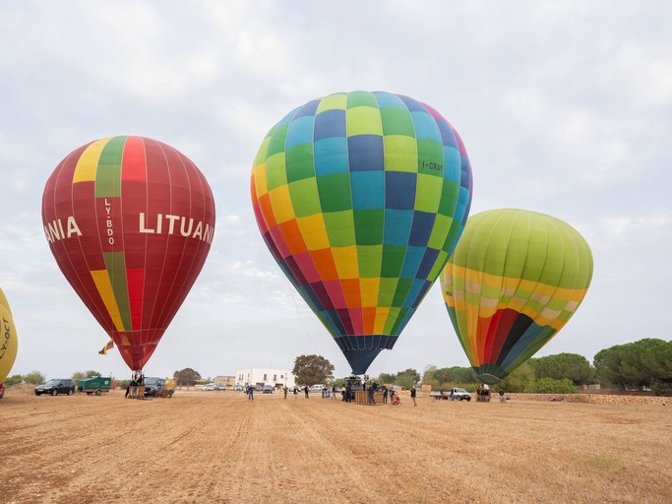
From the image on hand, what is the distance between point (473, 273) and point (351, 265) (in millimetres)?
12239

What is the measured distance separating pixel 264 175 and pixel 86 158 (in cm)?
922

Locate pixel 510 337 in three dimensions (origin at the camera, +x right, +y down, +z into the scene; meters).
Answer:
(10.66, 5.20, 30.74)

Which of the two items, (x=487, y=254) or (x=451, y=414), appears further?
(x=487, y=254)

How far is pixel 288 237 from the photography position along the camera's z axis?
22880mm

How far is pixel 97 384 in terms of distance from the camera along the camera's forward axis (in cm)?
3686

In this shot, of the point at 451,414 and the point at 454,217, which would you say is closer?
the point at 451,414

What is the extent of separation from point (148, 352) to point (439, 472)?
2060 cm

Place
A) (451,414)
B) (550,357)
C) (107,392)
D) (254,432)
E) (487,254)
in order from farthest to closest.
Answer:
(550,357) → (107,392) → (487,254) → (451,414) → (254,432)

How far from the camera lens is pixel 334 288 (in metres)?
22.1

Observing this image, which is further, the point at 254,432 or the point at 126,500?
the point at 254,432

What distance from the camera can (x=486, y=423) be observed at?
15.4 meters

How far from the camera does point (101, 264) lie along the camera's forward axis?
940 inches

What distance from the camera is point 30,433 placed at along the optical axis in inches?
441

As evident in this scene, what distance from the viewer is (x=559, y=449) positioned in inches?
396

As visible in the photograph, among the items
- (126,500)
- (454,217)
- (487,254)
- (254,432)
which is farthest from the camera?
(487,254)

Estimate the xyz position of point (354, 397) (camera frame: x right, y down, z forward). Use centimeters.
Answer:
(96, 746, 2580)

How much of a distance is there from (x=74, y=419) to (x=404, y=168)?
15.1m

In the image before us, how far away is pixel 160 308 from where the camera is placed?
25162mm

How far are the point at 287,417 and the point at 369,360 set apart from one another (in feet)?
20.2

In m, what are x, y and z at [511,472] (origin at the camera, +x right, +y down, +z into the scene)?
(2.72, 3.42, 7.81)

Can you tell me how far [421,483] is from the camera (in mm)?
6975

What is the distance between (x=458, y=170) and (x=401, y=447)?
15.6 metres
